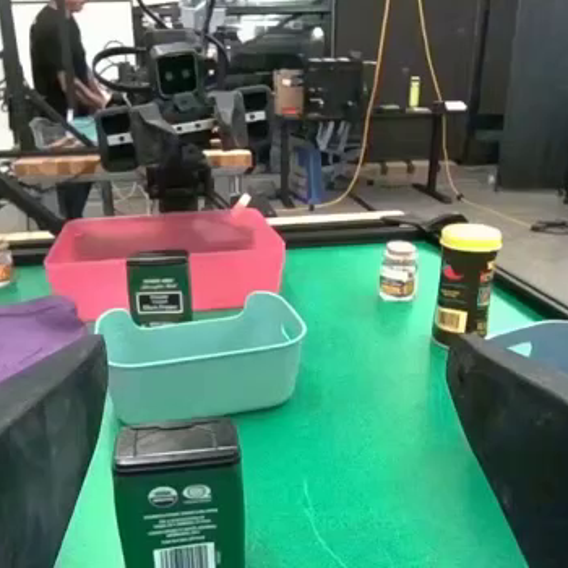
Specify the displacement of the fingertips to the pale teal bin at <202, 367>, resolved along the gripper's left-right, up-down and forward-back axes. Measure in meters. Leave out the unit. Use signs: + is right and up and forward.

-0.038, -0.132, +0.222

left or right of the jaws: the blue plastic bin at <555, 343>

right

From the fingertips, how far forward (along the gripper axis) is the blue plastic bin at <555, 343>, in meters? Leave out the unit.

0.254

